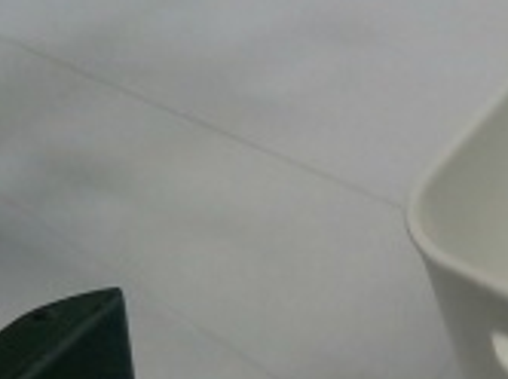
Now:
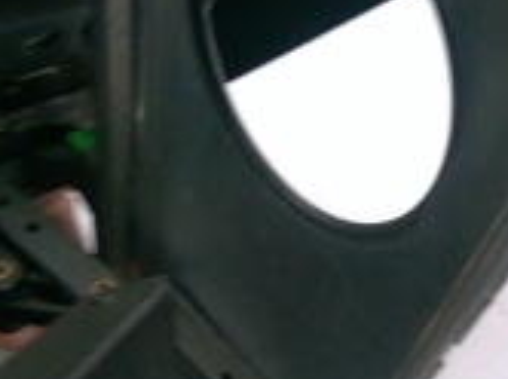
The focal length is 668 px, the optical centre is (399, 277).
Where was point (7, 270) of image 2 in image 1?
out of view
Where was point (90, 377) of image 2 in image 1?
on the gripper
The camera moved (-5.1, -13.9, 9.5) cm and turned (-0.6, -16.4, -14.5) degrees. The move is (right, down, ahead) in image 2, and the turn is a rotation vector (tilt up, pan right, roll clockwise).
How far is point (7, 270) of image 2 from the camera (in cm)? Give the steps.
Same point in image 1: out of view, so can't triangulate
Depth by eye ~ 14.8 cm
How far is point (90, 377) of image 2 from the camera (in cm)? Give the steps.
Same point in image 1: it moves with the camera, so can't triangulate
Depth by eye ~ 6.7 cm
